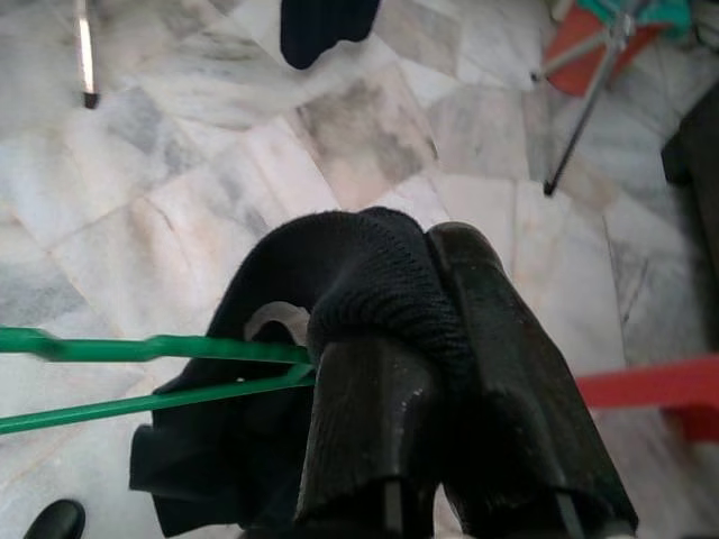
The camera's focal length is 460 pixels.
Work out how far point <331, 101> is from the camera's viewpoint. Reply in plain English.
Point <331, 101> lies at roughly 44.0 in from the camera.
Camera-wise, point <421, 162> or point <36, 301>, which is closer? Reply in plain English.
Comparing how far point <421, 162> and point <36, 301> are from the camera, the nearer is point <36, 301>.
If I'm looking through this camera, how far away is point <613, 198>? Reply in plain English.
The distance from the camera to point <613, 198> is 45.6 in.
Point <308, 106> vs point <589, 522>, which is nearer the lens? Reply in plain English.
Of point <308, 106> and point <589, 522>, the one in front from the camera's view is point <589, 522>.
Let me know the depth of point <110, 286>. Reply in plain English.
The depth of point <110, 286> is 32.8 in.
Q: distance between point <589, 522> and point <331, 101>? Reply in plain English.
The estimated distance from point <331, 101> to point <589, 522> is 45.0 in.
Quick check: how far is point <110, 286> from point <613, 198>? Reply in plain English.
From point <110, 286> to point <613, 198> it is 45.9 in.
